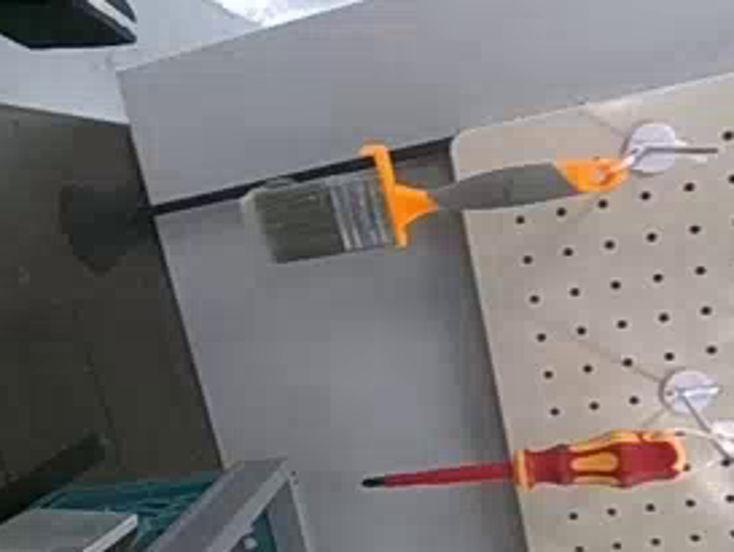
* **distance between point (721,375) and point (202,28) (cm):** 134.9
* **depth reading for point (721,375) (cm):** 38.8
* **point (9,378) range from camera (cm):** 38.8
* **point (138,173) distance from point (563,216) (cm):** 34.8
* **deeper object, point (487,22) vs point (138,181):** point (138,181)
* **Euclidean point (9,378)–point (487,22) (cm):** 39.8
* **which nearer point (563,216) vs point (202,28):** point (563,216)
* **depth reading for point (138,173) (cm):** 51.1
